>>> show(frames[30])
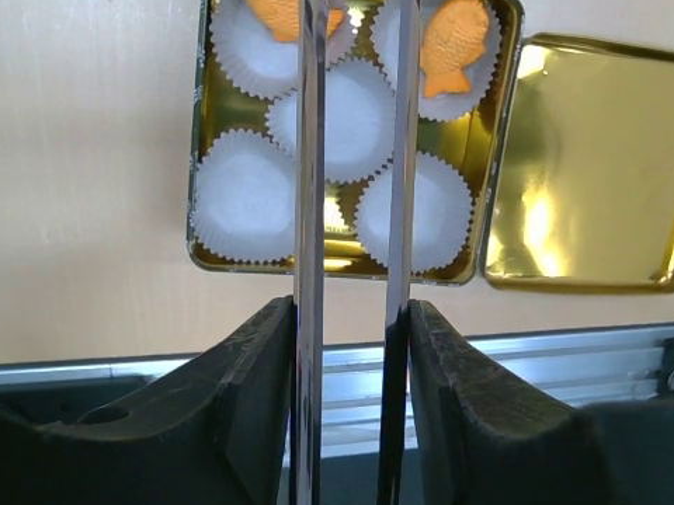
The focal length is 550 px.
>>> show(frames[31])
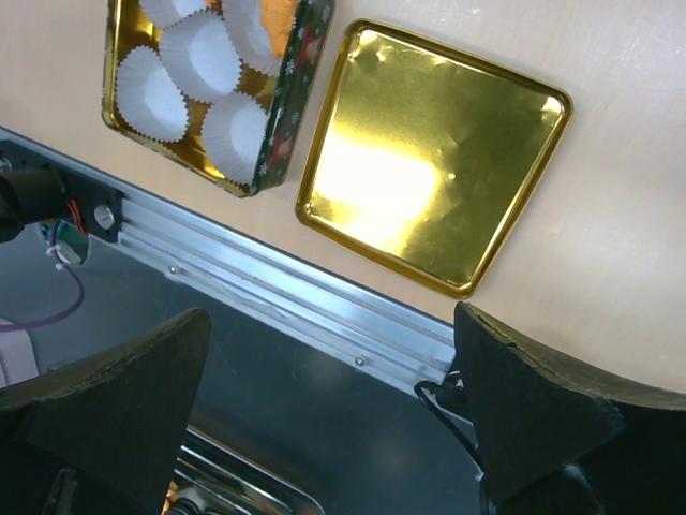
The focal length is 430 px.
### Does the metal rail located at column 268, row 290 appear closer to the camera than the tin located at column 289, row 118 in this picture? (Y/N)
N.

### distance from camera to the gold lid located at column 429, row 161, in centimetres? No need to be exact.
34

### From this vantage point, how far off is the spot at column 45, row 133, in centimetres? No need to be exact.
50

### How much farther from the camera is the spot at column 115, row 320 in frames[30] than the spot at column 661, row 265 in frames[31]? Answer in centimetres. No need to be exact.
6

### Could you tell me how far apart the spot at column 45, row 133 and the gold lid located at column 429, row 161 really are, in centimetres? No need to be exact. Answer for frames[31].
46

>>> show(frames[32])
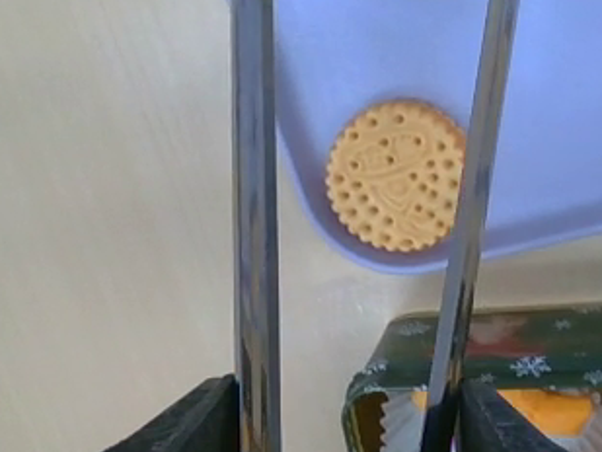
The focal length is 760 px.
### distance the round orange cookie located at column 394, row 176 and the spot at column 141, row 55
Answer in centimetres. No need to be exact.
10

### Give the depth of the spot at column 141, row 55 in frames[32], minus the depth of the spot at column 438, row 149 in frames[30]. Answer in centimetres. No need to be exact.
-6

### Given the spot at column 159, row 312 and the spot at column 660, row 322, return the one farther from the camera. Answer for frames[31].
spot at column 159, row 312

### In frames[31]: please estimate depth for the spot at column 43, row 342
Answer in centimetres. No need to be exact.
66

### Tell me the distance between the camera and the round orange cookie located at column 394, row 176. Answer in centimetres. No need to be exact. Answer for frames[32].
24

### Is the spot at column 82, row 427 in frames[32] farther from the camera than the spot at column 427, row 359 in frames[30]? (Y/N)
Y.

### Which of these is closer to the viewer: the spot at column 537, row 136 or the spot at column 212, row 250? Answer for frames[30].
spot at column 212, row 250

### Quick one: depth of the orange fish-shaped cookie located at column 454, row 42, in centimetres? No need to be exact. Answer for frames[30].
31

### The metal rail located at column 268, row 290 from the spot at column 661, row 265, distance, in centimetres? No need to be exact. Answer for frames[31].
34

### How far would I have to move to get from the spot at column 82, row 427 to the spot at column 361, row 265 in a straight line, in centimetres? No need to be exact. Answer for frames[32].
16

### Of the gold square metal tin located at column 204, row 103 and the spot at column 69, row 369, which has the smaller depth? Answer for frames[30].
gold square metal tin located at column 204, row 103

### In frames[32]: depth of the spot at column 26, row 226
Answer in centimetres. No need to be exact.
31

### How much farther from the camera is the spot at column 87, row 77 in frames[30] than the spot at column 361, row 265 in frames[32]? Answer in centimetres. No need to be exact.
5

